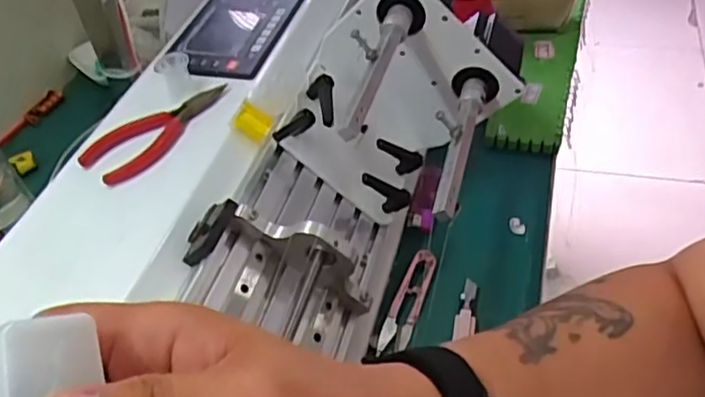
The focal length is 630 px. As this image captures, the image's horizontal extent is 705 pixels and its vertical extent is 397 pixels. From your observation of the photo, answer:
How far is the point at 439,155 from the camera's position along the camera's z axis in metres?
0.583

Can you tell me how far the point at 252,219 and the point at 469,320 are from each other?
19.1 cm

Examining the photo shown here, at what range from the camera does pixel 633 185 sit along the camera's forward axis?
162.3 centimetres

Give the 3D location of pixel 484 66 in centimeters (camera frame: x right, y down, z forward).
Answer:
(10.1, -10.2, 48.3)

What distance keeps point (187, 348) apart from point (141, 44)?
59.2 cm

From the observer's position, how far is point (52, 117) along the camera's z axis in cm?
75.6

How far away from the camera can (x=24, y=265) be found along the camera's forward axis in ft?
1.301

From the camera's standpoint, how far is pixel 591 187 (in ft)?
5.235

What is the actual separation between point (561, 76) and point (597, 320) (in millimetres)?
438

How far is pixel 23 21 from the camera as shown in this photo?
72.8 cm

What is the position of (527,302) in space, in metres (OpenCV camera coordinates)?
(0.144, 0.085, 0.519)

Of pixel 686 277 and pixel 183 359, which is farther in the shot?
pixel 686 277

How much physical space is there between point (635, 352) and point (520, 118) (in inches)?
12.97

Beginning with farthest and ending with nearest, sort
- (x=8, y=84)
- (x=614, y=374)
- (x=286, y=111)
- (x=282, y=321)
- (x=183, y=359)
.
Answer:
(x=8, y=84)
(x=286, y=111)
(x=282, y=321)
(x=614, y=374)
(x=183, y=359)

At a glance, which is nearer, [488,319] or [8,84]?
[488,319]

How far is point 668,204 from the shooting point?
159.8cm

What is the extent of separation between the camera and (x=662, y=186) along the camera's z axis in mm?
1645

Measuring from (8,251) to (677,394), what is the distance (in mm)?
408

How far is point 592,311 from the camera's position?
1.142 ft

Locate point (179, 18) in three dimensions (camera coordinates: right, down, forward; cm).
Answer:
(-22.6, -23.5, 82.4)

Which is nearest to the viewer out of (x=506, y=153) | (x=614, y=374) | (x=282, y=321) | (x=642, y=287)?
(x=614, y=374)

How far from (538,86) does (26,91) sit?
619mm

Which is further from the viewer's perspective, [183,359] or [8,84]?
[8,84]
